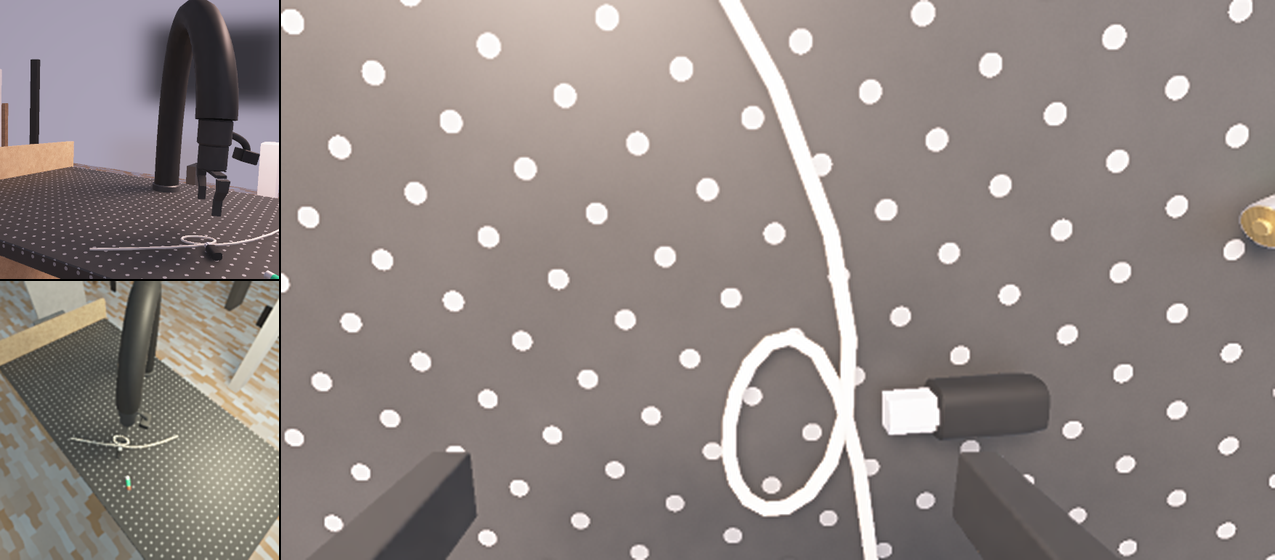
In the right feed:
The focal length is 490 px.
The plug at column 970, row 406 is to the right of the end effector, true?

Yes

